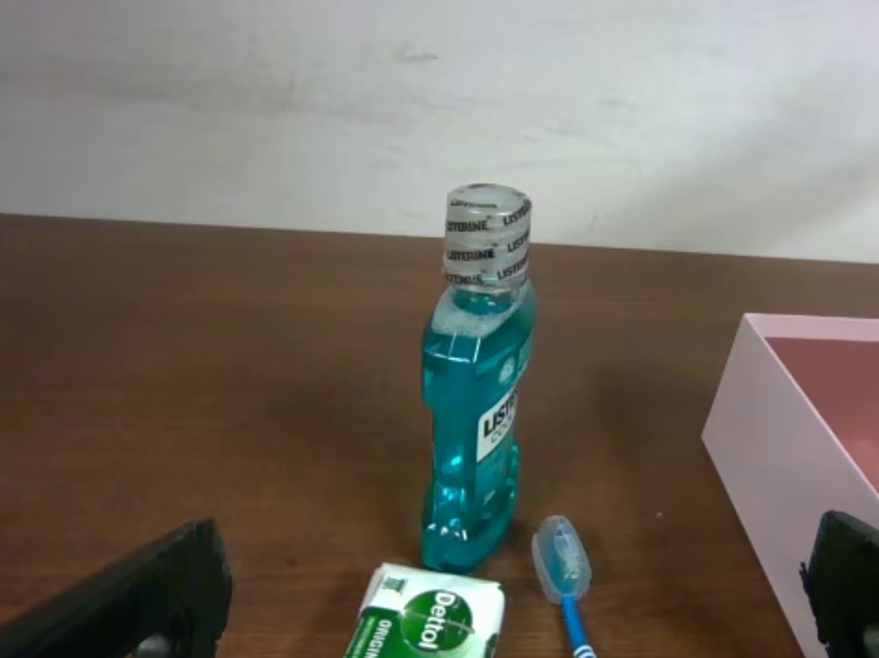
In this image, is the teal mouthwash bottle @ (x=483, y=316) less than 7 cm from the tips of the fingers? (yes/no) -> no
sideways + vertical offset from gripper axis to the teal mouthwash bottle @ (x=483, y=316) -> 1.5 cm left, then 2.0 cm down
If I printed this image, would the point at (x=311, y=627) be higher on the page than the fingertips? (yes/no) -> no
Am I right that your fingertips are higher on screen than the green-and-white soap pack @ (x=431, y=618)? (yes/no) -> yes
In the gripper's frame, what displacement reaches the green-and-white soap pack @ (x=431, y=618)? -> 3.5 cm left, then 12.6 cm down, then 8.7 cm forward
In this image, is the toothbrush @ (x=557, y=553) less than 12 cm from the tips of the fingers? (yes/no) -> no
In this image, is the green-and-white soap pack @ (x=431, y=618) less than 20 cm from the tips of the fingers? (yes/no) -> yes
